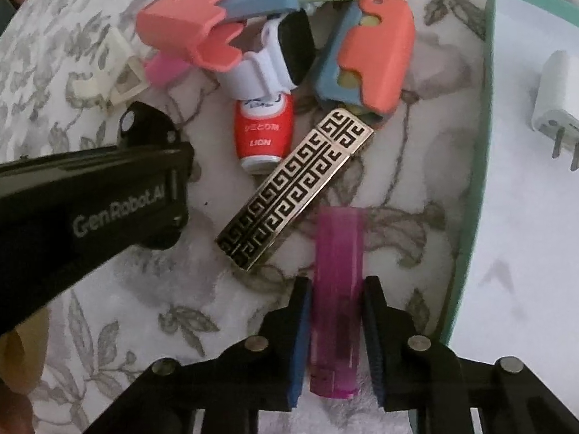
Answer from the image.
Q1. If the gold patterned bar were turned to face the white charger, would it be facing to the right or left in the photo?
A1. Right

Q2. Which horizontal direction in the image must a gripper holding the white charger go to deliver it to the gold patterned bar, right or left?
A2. Left

